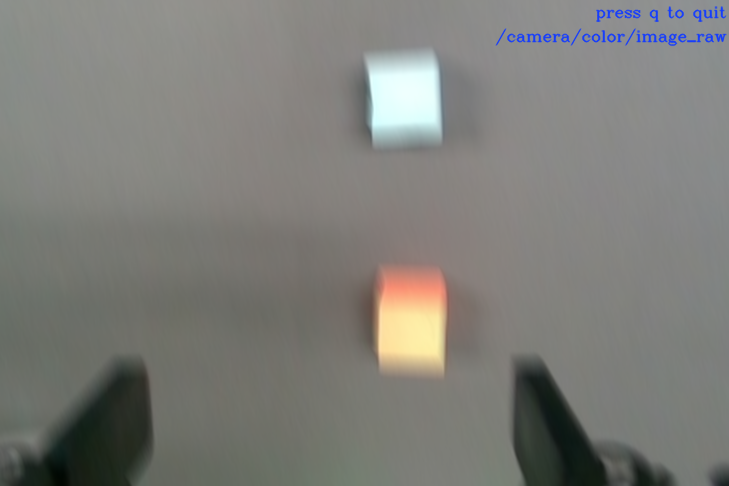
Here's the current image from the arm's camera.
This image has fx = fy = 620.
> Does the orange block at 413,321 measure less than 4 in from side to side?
Yes
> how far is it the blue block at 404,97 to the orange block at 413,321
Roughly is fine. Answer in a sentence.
The estimated distance from the orange block at 413,321 to the blue block at 404,97 is 8 in.
